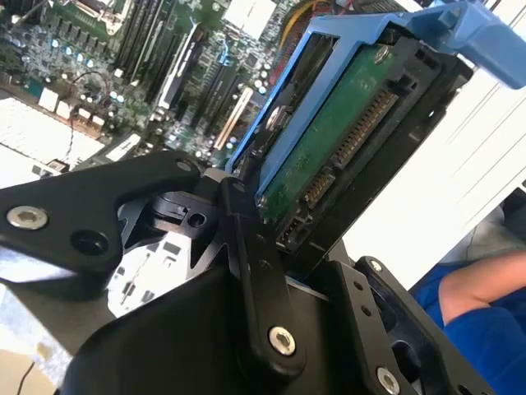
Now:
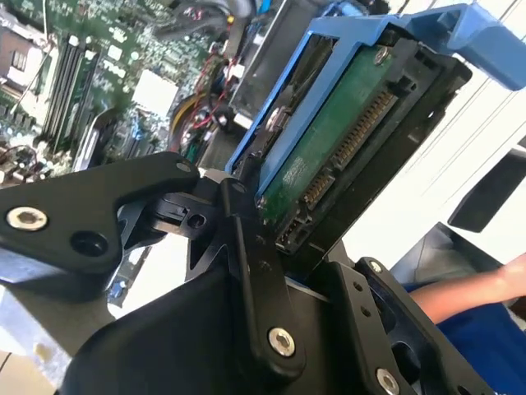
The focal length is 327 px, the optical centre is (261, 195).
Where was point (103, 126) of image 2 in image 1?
[198, 39]
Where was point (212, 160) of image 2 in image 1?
hidden
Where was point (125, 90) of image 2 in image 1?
[214, 7]
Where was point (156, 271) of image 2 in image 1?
hidden
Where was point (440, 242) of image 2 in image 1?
[496, 216]
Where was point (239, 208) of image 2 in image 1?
on the gripper
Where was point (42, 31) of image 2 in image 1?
out of view
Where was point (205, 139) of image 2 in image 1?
hidden
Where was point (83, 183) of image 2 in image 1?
on the gripper
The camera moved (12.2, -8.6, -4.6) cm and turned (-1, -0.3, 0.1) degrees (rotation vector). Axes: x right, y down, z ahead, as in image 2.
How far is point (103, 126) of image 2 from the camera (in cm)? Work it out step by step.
Match in image 1: (198, 39)
Lens distortion: small
With the camera's turn undone = (198, 39) rotated by (1, 0.3, -0.1) degrees = (199, 32)
Shift in x = 199 − 103 = 96 px
Pixels from centre = 199 − 261 = -62 px
Depth = (focal length × move right − pixels from centre × move ahead) / shift = (327 × 12.2 − (-62) × (-4.6)) / 96 = (3989.4 − 285.2) / 96 = 3704.2 / 96 = 38.6 cm
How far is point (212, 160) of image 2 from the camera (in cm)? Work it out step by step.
Match in image 1: hidden, so can't triangulate
Depth ≈ 40.5 cm
